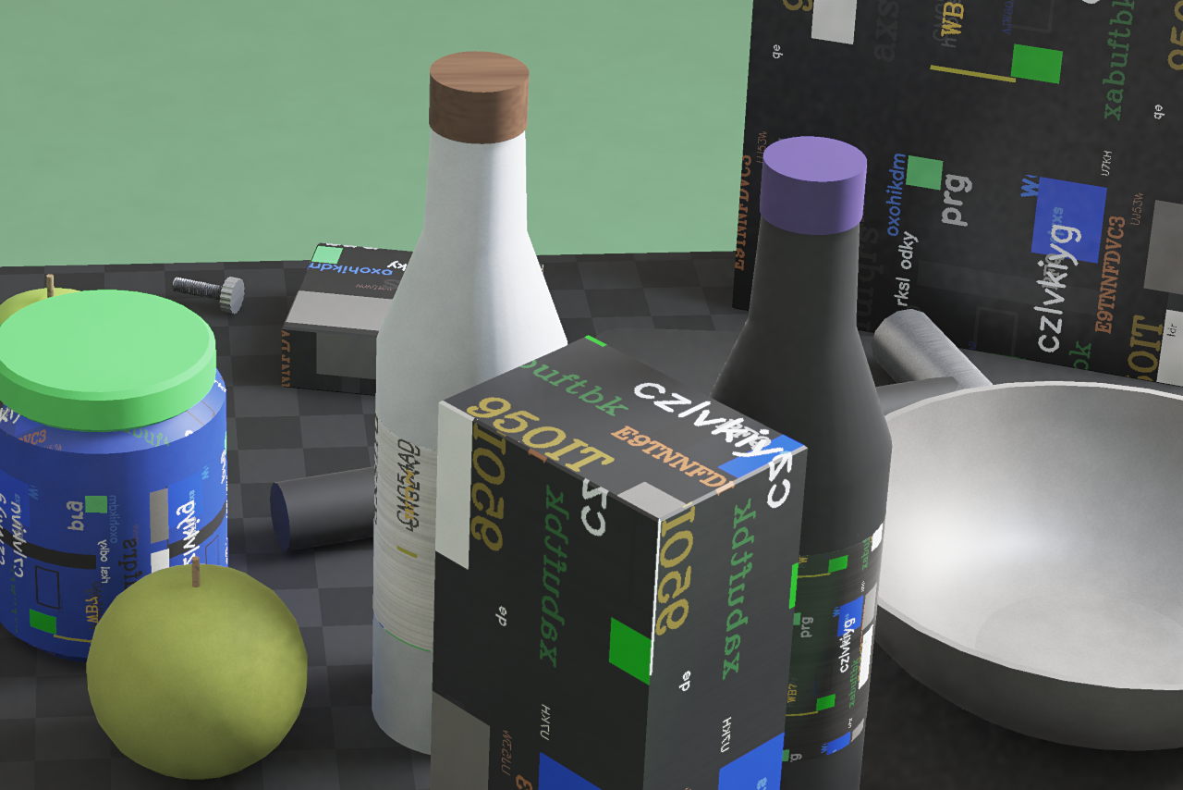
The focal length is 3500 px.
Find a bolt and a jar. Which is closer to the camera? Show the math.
Bolt: at (223, 293), depth ≈ 139.2 cm
Jar: at (104, 457), depth ≈ 113.5 cm
Comparison: 113.5 < 139.2
Answer: jar
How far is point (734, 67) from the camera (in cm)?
371.3
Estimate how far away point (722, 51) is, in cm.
374.9
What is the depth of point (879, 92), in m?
1.357
